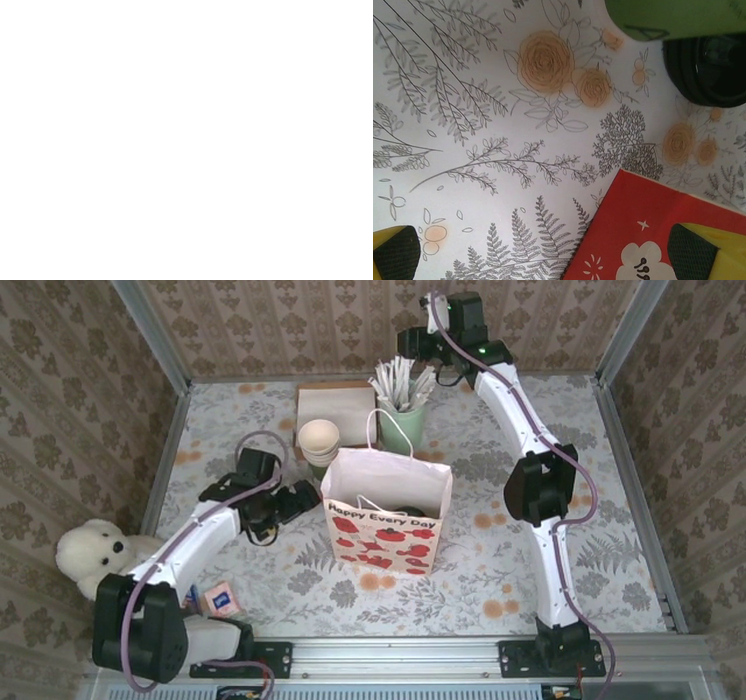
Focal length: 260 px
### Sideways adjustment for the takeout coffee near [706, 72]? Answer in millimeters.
128 right

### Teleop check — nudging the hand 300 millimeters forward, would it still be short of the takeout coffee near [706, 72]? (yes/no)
No.

